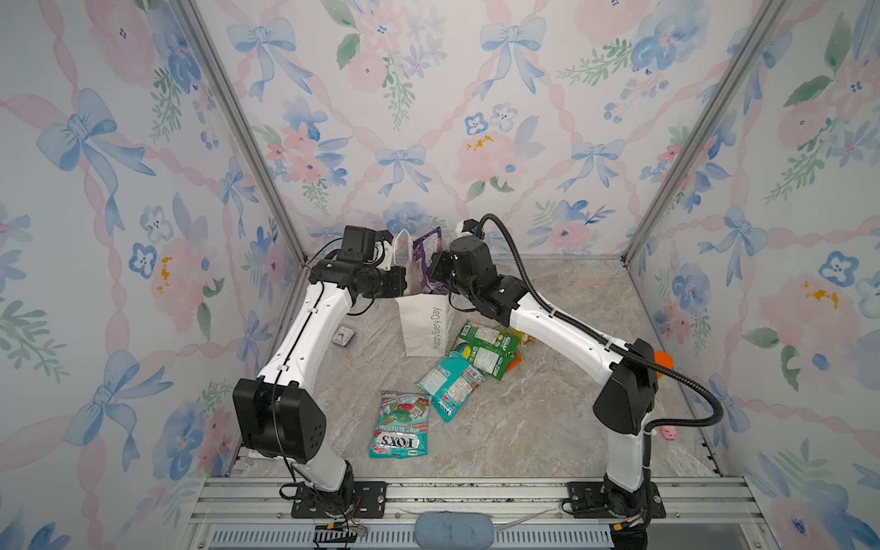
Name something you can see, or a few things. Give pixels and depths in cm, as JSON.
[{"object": "green Fox's candy bag", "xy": [491, 349], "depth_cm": 94.6}, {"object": "small white alarm clock", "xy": [344, 335], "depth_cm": 99.8}, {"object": "orange green snack bag", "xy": [519, 360], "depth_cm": 95.3}, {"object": "teal candy bag", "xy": [453, 382], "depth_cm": 89.5}, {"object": "green red Fox's bag", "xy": [402, 430], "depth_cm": 83.1}]
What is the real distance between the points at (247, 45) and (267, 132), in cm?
19.9
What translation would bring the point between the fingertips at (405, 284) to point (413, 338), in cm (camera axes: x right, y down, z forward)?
1.2, 14.2, 7.2
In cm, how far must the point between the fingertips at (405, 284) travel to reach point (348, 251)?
22.6
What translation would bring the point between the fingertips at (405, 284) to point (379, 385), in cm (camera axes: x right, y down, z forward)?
-8.2, 27.1, 9.7
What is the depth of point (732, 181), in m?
0.82
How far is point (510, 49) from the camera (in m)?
0.79
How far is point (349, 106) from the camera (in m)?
0.88
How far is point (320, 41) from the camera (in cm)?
77.0
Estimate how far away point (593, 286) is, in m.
1.16
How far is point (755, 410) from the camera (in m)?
0.76
